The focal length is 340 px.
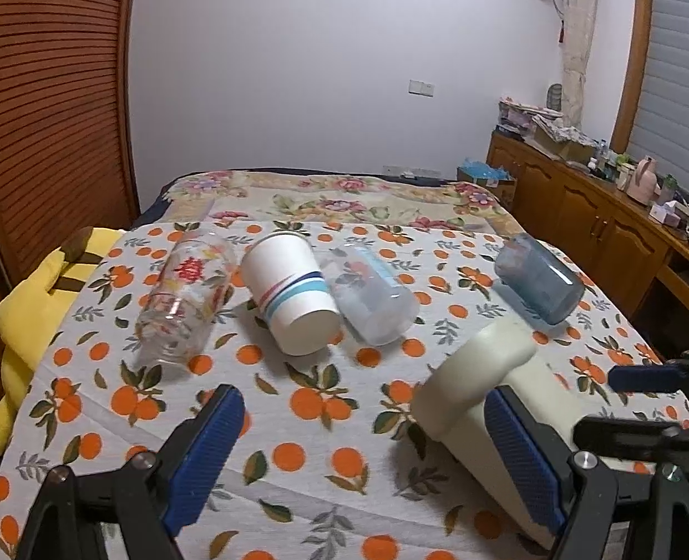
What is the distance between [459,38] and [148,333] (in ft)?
7.818

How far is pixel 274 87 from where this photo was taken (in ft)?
5.974

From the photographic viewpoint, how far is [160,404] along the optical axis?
0.208m

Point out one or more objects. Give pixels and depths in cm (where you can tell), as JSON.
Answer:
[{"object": "blue-grey tumbler", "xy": [538, 277], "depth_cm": 32.3}, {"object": "yellow cushion", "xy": [30, 310]}, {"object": "clear plastic cup", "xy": [374, 296]}, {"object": "printed glass", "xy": [185, 299]}, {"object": "wooden sideboard", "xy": [591, 221], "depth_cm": 131.8}]

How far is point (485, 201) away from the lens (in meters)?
1.346

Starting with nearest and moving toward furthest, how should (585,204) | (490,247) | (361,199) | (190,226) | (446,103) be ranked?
(190,226)
(490,247)
(361,199)
(585,204)
(446,103)

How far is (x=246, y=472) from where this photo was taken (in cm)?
17.8

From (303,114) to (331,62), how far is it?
1.234 ft

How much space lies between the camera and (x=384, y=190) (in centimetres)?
135.7

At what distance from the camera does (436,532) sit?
0.505 feet

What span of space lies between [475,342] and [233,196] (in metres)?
1.125

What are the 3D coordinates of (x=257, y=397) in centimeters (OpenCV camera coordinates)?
(-6.3, 8.2, 22.8)

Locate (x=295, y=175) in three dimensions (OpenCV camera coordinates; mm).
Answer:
(-209, -445, 1394)

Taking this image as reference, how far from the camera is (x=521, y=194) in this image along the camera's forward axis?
1.852 metres

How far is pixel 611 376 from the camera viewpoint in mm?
165

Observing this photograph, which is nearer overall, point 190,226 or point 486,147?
point 190,226

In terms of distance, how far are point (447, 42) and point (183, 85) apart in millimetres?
1677

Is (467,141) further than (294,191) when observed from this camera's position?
Yes
